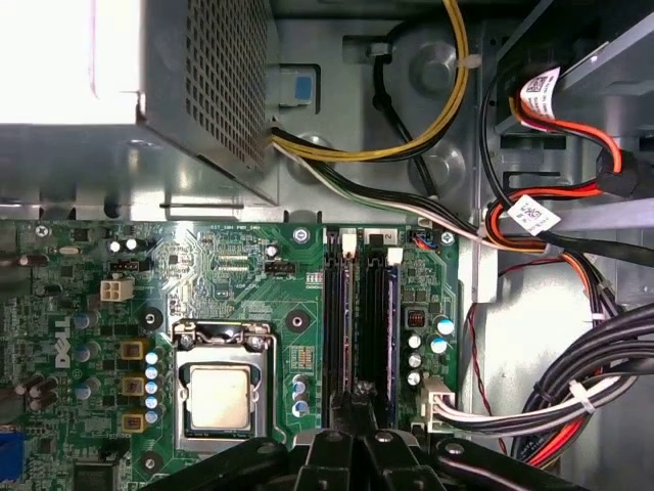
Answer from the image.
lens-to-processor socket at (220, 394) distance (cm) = 20
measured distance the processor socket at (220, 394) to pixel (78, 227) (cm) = 11
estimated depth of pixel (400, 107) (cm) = 21
